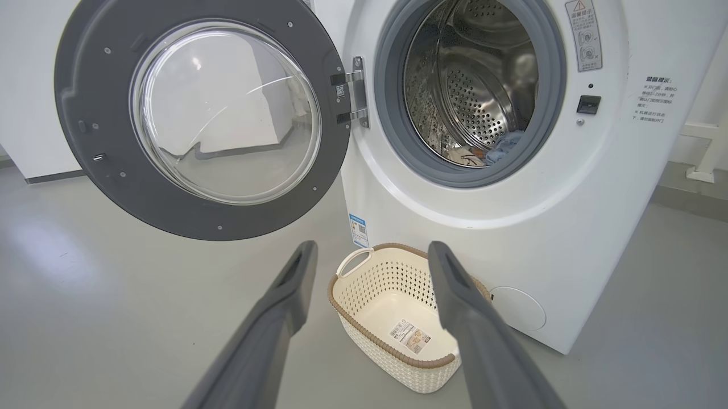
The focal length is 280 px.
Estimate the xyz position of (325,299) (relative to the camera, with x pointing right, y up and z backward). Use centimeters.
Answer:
(-9.0, -23.3, -67.8)

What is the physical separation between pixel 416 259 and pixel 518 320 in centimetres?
21.9

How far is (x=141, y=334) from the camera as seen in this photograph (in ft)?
2.12

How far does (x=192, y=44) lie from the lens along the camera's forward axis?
369mm

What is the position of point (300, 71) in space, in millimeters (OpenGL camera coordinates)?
(-99, 211, -448)

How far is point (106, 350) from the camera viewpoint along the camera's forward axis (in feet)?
2.01

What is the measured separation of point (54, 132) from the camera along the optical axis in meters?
1.57

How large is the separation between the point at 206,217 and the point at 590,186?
0.57 m

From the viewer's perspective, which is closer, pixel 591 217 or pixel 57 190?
pixel 591 217

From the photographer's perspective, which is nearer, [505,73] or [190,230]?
[190,230]

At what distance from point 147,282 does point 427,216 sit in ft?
2.72

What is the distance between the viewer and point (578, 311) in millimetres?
425

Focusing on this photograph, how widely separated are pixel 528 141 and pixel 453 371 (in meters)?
0.35

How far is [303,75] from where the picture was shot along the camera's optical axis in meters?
0.45

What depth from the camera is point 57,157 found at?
1.62 metres

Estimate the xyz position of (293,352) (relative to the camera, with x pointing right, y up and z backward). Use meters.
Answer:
(-0.138, -0.302, -0.562)

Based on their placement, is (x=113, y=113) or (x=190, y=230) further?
(x=190, y=230)

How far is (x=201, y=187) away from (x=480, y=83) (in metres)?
0.66

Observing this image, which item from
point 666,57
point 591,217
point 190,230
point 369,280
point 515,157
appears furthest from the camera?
point 369,280

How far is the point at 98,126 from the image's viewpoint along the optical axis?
0.36 metres

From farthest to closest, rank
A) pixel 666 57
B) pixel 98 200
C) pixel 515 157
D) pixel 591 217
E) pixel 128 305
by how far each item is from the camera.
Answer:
pixel 98 200, pixel 128 305, pixel 515 157, pixel 591 217, pixel 666 57

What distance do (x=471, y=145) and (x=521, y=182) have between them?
0.900 feet

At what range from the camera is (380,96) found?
534mm
